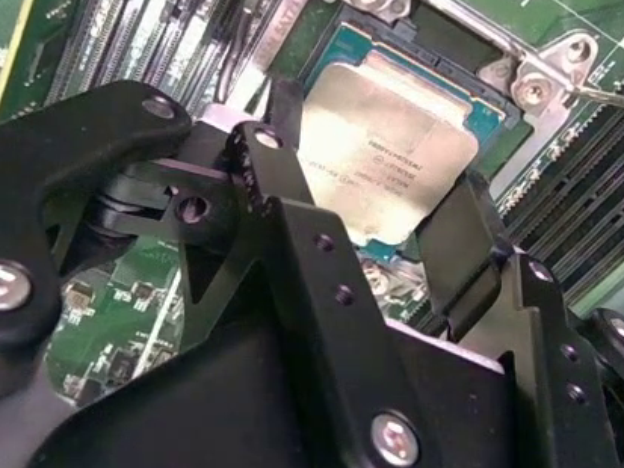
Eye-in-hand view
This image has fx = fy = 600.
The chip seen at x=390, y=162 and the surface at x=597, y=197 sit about 6.2 centimetres from each other.
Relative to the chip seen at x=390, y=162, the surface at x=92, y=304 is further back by 5.1 centimetres.
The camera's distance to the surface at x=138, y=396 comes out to 6.4 centimetres.
